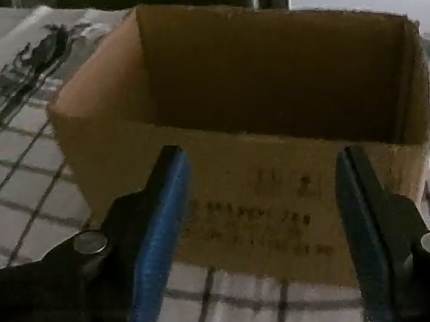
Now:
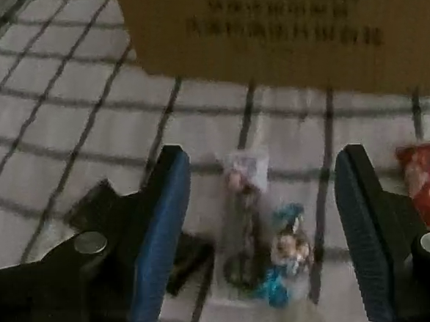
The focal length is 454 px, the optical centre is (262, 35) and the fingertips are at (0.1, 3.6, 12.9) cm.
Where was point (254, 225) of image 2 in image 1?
out of view
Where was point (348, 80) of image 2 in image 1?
[303, 274]
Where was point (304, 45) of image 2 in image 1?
[259, 250]
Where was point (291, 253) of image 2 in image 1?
out of view
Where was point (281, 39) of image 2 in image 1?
[237, 244]
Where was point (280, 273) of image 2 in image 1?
out of view
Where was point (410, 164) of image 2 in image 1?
out of view
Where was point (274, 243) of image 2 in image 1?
out of view
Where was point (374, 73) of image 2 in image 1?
[326, 272]
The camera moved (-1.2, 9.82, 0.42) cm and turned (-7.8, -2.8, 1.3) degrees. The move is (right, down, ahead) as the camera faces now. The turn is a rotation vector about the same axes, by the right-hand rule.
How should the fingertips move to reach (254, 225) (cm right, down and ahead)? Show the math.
In image 1: out of view, so can't triangulate
Estimated depth ~ 22.4 cm
Right of the camera ~ -0.4 cm
Down from the camera ~ 10.0 cm
From the fingertips = (right, down, depth) - fingertips = (-0.4, 10.0, 22.4) - (0.1, 3.6, 12.9) = (-0.5, 6.4, 9.5) cm
Between the fingers? no
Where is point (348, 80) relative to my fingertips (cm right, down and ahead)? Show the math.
In image 1: (303, 274)
Lens distortion: too large to triangulate
Estimated depth ~ 30.3 cm
Right of the camera ~ 5.9 cm
Down from the camera ~ 3.1 cm
From the fingertips = (right, down, depth) - fingertips = (5.9, 3.1, 30.3) - (0.1, 3.6, 12.9) = (5.8, -0.5, 17.4) cm
Between the fingers? no
